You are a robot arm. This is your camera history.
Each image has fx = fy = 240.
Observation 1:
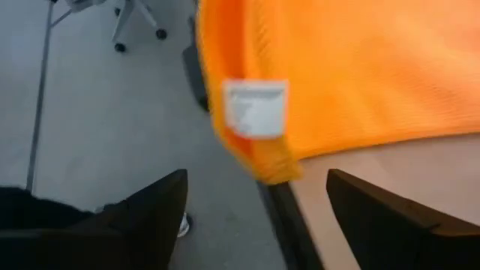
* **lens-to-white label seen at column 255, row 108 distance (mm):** 94
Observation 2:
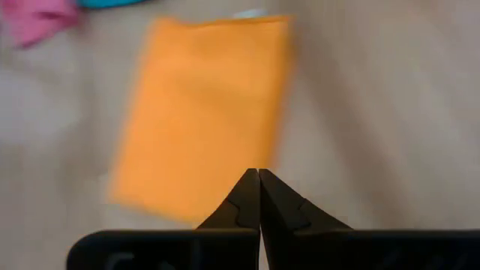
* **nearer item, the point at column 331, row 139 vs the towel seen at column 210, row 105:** point at column 331, row 139
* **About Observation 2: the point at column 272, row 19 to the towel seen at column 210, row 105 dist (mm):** 100
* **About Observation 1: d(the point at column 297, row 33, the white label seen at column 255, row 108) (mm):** 117
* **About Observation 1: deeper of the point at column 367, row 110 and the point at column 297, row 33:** point at column 297, row 33
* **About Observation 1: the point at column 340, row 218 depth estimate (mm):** 97
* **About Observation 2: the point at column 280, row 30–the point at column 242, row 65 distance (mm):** 48
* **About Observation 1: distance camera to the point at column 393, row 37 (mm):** 153
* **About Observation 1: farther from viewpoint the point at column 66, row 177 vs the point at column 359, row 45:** point at column 66, row 177
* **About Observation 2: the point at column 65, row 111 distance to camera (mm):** 308
